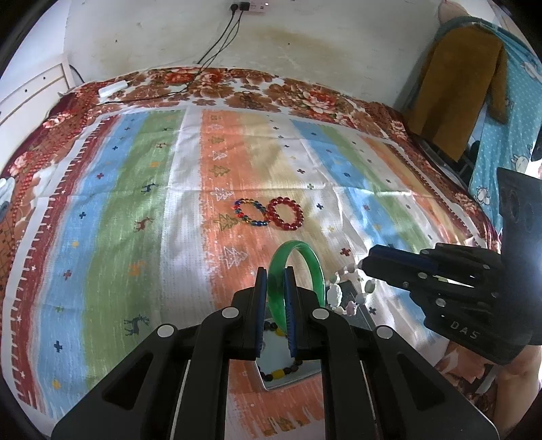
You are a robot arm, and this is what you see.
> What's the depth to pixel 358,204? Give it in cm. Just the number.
46.1
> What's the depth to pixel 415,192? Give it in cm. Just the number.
62.3
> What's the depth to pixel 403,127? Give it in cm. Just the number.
98.7
